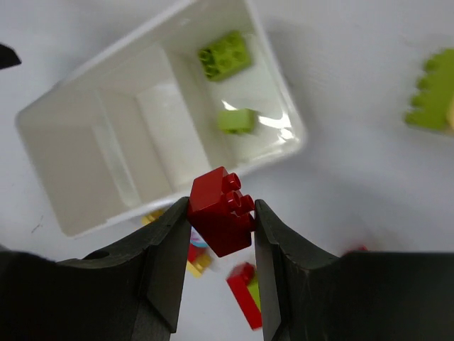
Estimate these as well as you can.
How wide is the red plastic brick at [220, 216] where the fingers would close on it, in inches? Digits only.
1.2
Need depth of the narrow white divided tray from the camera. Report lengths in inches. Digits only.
11.4
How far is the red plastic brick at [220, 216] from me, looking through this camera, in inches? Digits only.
5.1
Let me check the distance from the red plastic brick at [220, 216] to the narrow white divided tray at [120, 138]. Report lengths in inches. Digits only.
7.9
